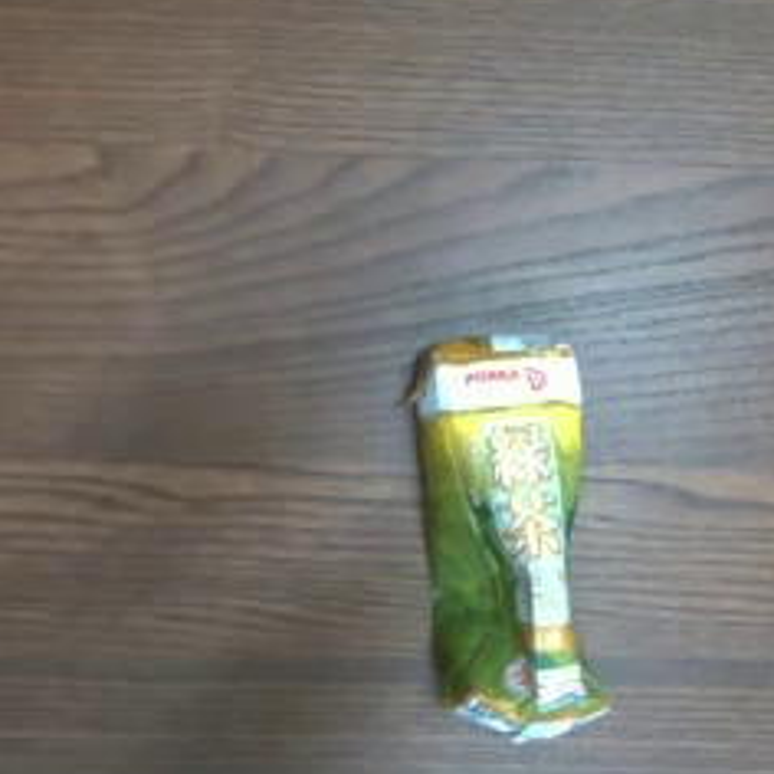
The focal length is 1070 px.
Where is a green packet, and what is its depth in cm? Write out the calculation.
Pixel: (503, 414)
Edges: (492, 339), (527, 738)
Span in the image = √((527 − 492)² + (738 − 339)²) = 401 px
Real span ≈ 13.6 cm
Distance = focal length × real span / span in the image = 1070 × 13.6 / 401 = 36.3 cm
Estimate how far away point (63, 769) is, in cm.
38.4
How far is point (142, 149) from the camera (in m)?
0.42
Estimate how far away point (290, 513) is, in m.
0.40
